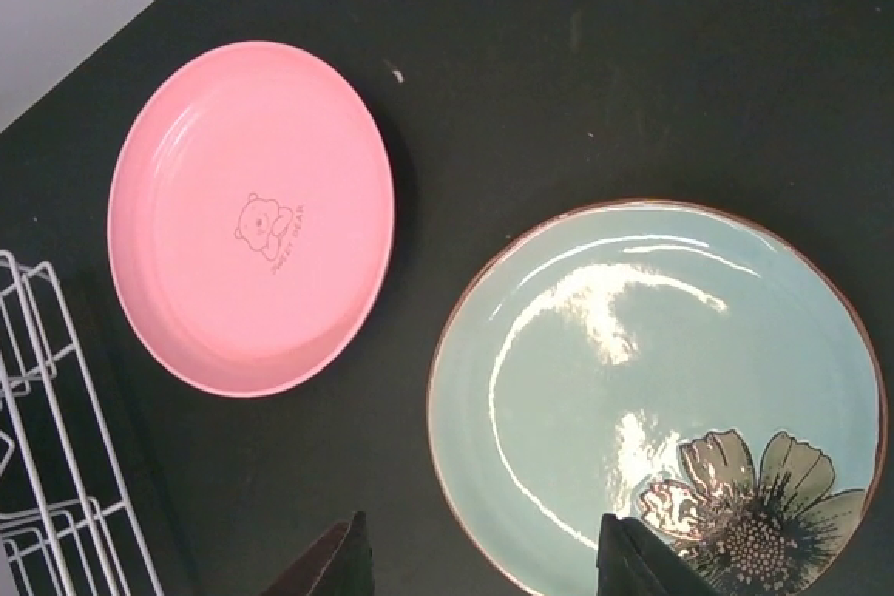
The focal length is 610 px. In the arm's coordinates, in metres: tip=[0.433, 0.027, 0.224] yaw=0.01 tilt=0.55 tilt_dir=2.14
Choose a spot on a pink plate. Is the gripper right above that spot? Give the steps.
Pink plate: at (252, 218)
Spot straight below the gripper: (616, 410)
Offset right in the image ≈ -0.214 m
Offset up in the image ≈ 0.109 m
Image right, in the arm's axes = (cos(yaw), sin(yaw)) = (cos(0.01), sin(0.01)) = (1.000, 0.010)
Image up, in the arm's axes = (-sin(yaw), cos(yaw)) = (-0.010, 1.000)
Move = offset right × image right + offset up × image up = -0.214 × (1.000, 0.010) + 0.109 × (-0.010, 1.000) = (-0.215, 0.107) m
Target = tip + move = (0.433, 0.027) + (-0.215, 0.107) = (0.218, 0.134) m
Length of the move = √((-0.215)² + 0.107²) = 0.240 m
Lined up (within 0.02 m)? 0.240 ≥ 0.02, so no
